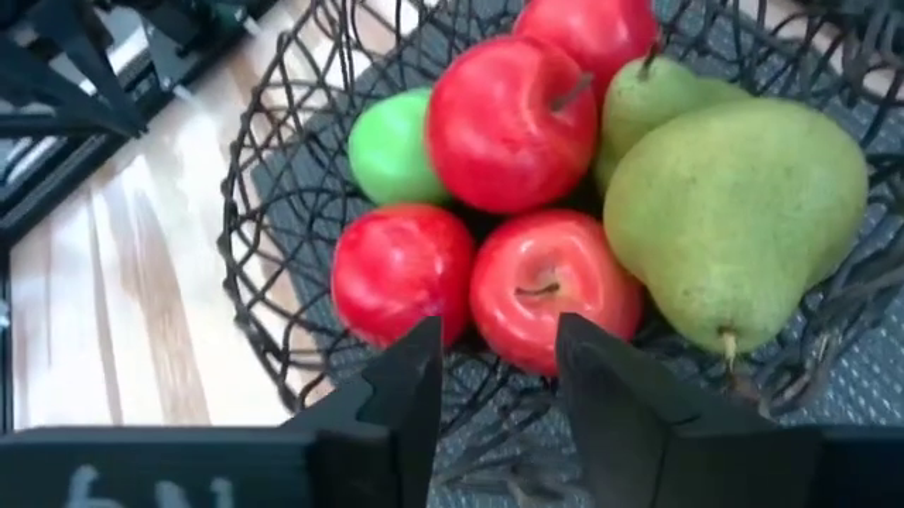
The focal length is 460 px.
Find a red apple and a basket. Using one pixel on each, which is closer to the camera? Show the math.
Red apple: at (513, 115), depth ≈ 19.8 cm
Basket: at (274, 237), depth ≈ 38.9 cm
Depths: 19.8 < 38.9
Closer: red apple
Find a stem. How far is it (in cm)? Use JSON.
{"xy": [585, 79], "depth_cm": 20.9}
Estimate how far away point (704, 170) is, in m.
0.15
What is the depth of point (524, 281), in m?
0.21
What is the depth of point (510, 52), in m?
0.21
